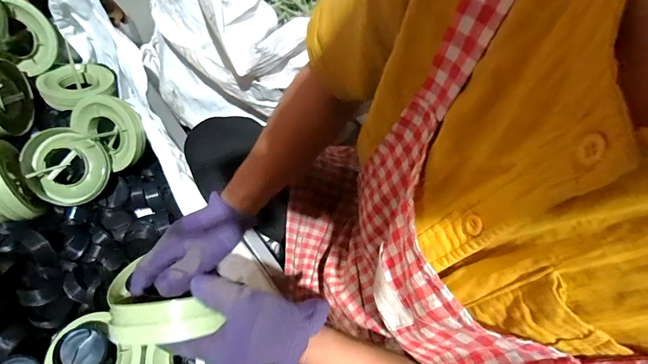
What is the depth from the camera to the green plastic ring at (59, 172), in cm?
59.9
